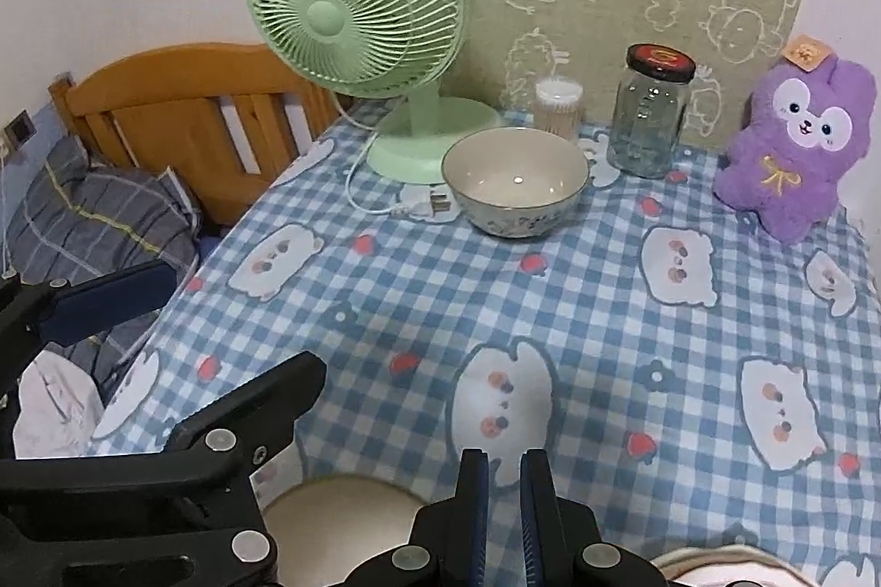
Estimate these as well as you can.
Q: Is the bowl at <519, 179> too wide relative to a 0.2 m gripper opening? (yes/no)
A: No
Q: Which side of the image would the bowl at <519, 179> move toward on its way to the purple plush toy, the left or the right?
A: Right
